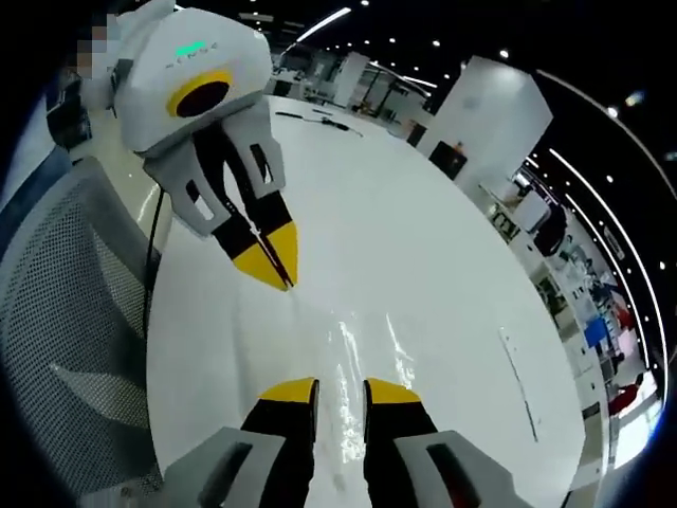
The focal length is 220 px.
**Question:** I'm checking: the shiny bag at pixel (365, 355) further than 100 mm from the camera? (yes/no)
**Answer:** yes

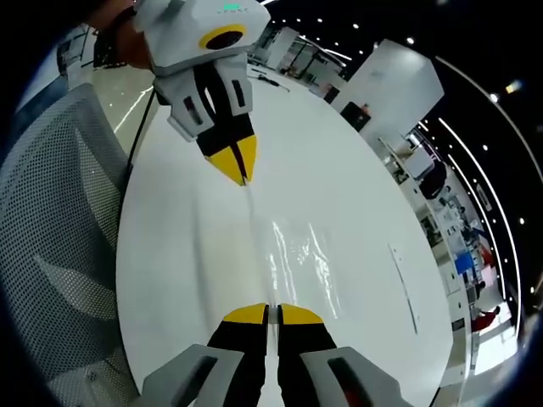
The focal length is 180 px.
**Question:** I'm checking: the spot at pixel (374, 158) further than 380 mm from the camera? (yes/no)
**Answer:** yes

